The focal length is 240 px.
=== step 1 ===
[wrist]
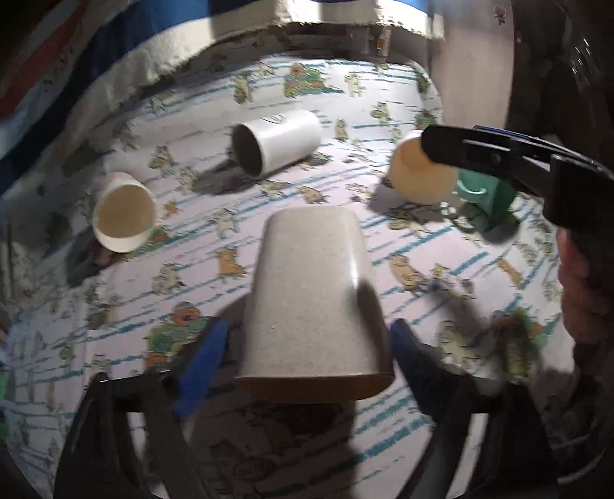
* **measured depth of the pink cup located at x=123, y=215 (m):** 0.227
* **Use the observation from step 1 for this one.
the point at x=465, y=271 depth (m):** 0.176
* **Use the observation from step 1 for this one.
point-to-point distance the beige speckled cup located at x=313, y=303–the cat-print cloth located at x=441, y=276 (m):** 0.139
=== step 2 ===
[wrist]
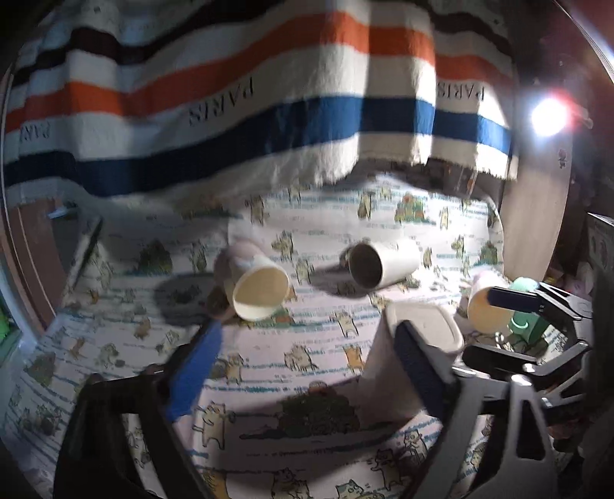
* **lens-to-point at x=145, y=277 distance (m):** 0.362
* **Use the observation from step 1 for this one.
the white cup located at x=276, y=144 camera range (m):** 0.266
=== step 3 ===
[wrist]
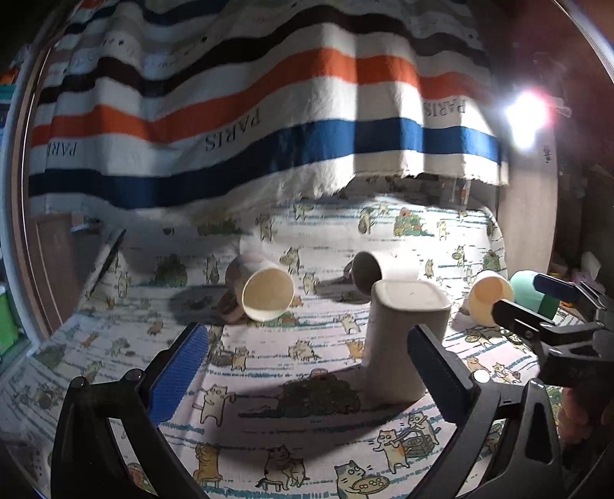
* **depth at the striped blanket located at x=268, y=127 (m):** 0.315
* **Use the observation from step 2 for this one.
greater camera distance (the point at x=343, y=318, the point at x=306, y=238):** point at x=306, y=238
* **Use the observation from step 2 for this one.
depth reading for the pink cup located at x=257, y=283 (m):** 0.323
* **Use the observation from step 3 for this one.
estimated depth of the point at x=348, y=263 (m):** 0.465
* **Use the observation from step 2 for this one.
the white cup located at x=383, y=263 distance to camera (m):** 0.339
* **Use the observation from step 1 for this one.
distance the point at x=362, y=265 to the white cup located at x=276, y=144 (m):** 0.219
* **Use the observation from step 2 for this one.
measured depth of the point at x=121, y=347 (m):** 0.225
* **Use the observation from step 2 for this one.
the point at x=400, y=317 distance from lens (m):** 0.171
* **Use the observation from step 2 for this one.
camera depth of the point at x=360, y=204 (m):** 0.416
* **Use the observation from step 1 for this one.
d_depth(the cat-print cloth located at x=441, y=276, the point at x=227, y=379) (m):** 0.041
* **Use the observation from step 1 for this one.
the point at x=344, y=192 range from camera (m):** 0.268
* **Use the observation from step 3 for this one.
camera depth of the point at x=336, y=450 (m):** 0.136
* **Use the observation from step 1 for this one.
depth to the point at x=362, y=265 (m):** 0.111
